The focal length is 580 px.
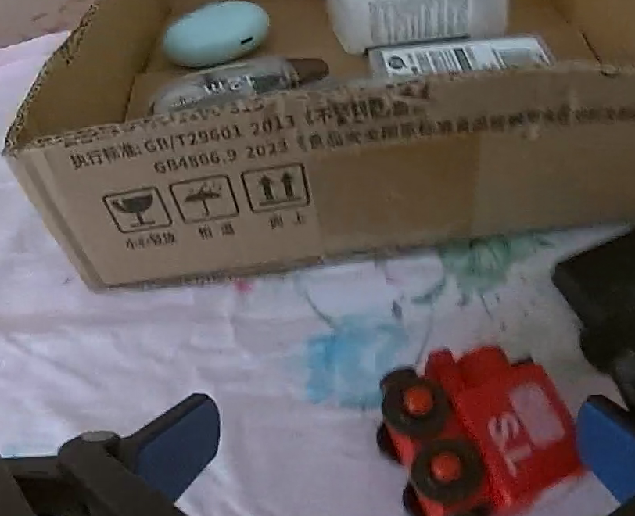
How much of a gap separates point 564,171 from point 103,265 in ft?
0.560

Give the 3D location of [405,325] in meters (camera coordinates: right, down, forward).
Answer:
(0.031, 0.024, 0.202)

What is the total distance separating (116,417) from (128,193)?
7.6cm

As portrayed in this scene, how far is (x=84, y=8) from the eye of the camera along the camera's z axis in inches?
16.26

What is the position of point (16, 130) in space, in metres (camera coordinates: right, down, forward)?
(-0.103, -0.042, 0.175)

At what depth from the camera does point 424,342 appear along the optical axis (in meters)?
0.197

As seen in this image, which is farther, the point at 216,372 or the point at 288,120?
the point at 216,372

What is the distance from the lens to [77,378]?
0.202m

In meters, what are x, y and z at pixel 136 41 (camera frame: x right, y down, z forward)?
(-0.100, -0.115, 0.290)

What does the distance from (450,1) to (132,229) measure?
0.178m

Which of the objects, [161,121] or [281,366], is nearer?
[161,121]

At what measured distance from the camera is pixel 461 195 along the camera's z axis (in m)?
0.196

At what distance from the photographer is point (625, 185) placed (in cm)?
19.5

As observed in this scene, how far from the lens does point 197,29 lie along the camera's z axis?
0.915 feet

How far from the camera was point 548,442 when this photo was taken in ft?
0.466

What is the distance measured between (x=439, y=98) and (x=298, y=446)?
0.379 feet

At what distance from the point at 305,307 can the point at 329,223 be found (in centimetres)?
3.2

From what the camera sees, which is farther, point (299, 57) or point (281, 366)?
point (299, 57)

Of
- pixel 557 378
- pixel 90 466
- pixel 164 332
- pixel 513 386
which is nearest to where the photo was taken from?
pixel 90 466

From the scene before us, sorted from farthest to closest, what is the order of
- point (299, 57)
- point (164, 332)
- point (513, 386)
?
point (299, 57), point (164, 332), point (513, 386)

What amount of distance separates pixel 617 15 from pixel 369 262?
6.76 inches

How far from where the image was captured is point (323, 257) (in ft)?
0.710

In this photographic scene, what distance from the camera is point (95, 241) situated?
20.0cm
